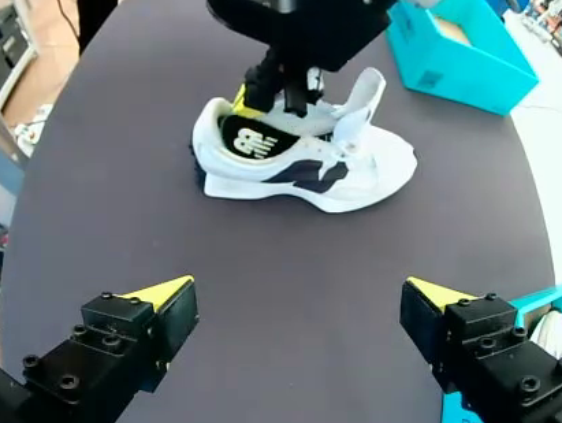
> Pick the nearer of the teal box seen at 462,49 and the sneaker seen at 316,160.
sneaker
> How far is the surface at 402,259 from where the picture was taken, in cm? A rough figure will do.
36
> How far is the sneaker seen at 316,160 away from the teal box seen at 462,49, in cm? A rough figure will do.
35
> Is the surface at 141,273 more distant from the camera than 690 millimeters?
no
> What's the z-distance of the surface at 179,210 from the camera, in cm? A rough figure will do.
35
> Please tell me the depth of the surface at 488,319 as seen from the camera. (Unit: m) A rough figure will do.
0.06
